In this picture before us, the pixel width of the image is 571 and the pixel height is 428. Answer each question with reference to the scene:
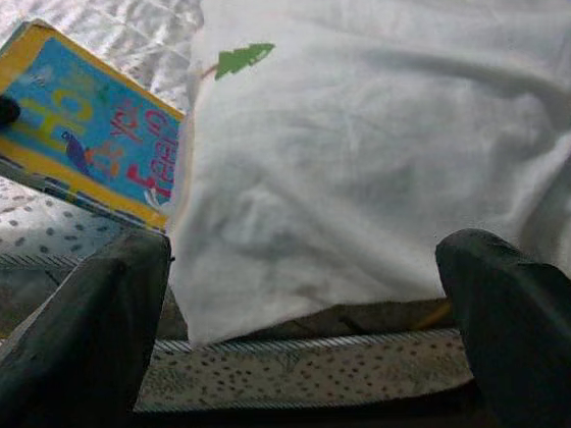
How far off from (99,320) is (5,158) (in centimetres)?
25.1

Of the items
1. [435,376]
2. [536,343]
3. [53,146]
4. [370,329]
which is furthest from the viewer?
[435,376]

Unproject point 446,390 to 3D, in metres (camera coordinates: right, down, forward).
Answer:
(0.176, 0.194, 0.458)

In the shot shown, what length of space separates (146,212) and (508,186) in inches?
10.09

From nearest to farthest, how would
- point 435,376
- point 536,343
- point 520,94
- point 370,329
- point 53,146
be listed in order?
point 536,343 → point 520,94 → point 53,146 → point 370,329 → point 435,376

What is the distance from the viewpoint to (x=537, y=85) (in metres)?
0.253

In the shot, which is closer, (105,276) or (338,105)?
(105,276)

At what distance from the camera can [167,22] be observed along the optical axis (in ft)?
2.134

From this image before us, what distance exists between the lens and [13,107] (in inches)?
10.81

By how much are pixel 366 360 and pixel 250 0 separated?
334 mm

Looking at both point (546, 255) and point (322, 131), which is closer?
point (322, 131)

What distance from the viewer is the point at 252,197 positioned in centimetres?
27.3

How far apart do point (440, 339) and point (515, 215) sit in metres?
0.154

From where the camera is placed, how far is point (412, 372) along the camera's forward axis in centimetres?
41.3

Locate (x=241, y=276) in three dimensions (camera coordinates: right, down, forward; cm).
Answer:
(-3.1, 4.5, 29.4)

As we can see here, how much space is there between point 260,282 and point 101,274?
231 millimetres

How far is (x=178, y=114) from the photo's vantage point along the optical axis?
0.422 m

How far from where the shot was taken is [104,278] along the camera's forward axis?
0.068m

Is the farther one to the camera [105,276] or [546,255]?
[546,255]

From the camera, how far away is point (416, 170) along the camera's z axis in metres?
0.262

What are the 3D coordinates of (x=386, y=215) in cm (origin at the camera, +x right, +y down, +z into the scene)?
(6.5, 0.1, 26.8)

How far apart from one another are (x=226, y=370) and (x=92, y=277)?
328mm

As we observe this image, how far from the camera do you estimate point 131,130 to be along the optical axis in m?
0.358
